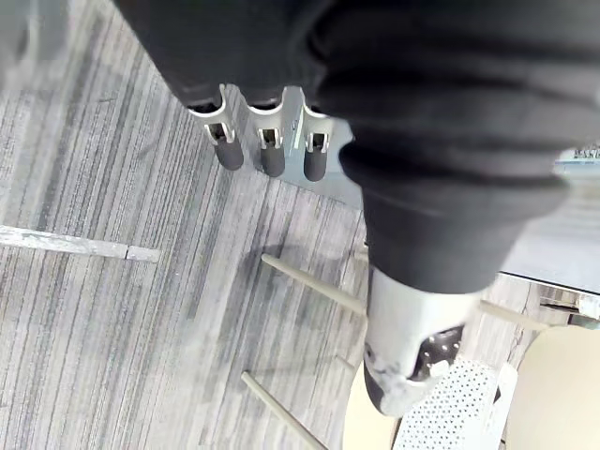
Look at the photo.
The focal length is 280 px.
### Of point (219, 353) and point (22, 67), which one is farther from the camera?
point (219, 353)

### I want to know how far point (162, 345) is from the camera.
Close to 63.4 cm.

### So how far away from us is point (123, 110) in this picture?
I'd say 51.3 cm.

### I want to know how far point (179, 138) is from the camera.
Estimated at 57.5 cm.

